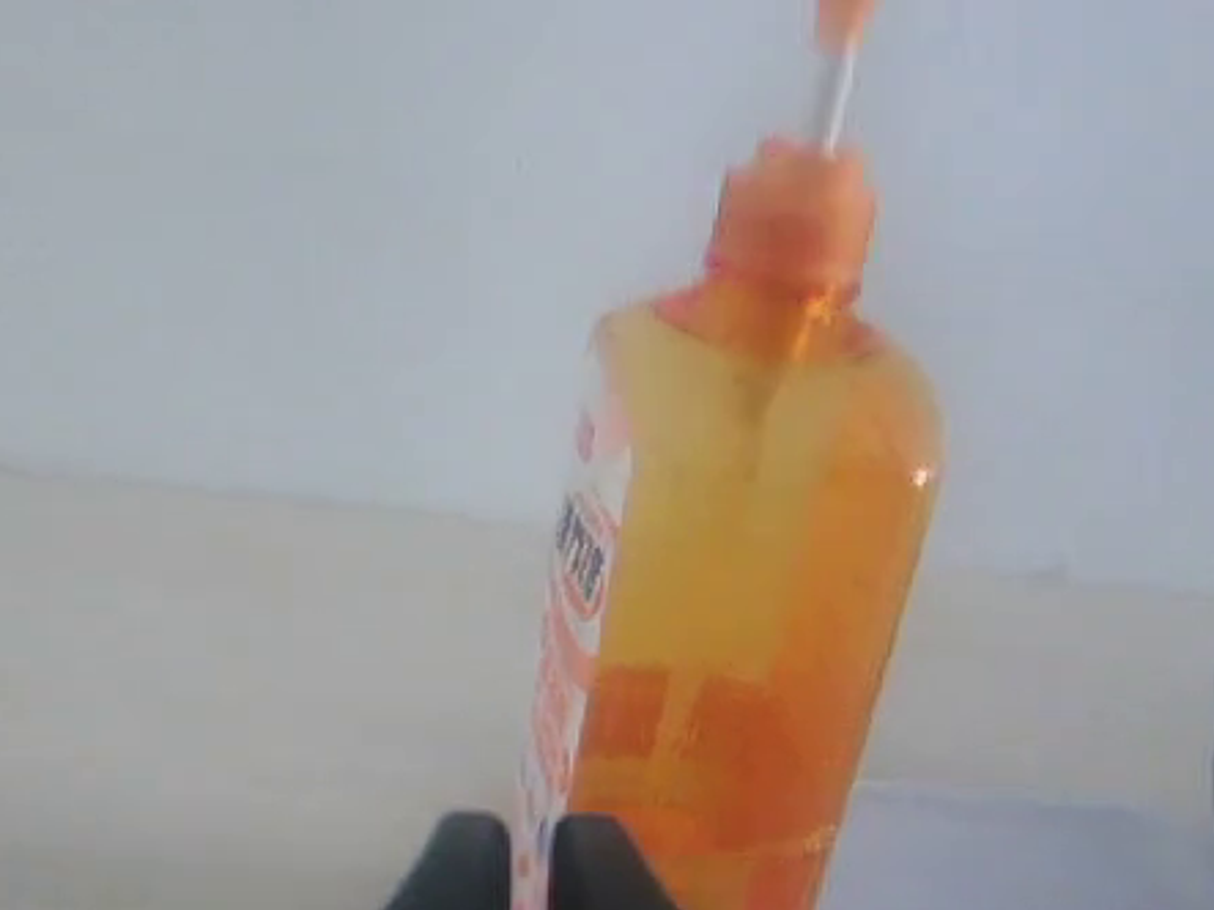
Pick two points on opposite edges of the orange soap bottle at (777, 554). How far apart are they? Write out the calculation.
True size ≈ 8.9 cm
Edge pixels: (559, 510), (911, 581)
Size in the image = √((911 − 559)² + (581 − 510)²) = 359 px
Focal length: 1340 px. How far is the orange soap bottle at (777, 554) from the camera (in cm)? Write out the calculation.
Depth = focal length × true size ÷ size in the image = 1340 × 8.9 ÷ 359 = 33.2 cm
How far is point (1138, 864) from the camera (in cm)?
50.8
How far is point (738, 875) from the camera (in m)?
0.34
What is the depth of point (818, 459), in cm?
29.6
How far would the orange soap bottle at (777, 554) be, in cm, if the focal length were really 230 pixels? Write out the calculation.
Depth = focal length × true size ÷ size in the image = 230 × 8.9 ÷ 359 = 5.7 cm
